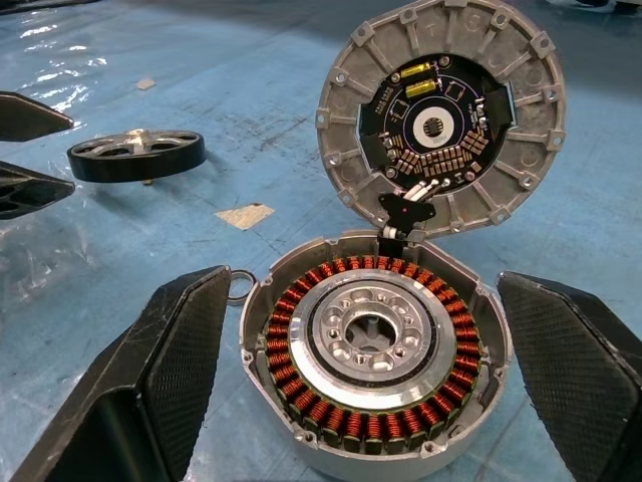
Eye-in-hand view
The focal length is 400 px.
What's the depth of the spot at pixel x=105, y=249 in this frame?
22.6 cm.
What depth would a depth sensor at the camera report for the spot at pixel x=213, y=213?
24.5 cm, roughly.
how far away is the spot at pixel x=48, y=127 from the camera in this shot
Looks like 23.7 cm.
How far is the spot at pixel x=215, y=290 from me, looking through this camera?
The spot at pixel x=215, y=290 sits about 9.0 cm away.
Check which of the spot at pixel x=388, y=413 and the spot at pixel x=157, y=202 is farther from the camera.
The spot at pixel x=157, y=202, by depth.
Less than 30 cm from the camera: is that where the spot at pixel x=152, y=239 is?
yep
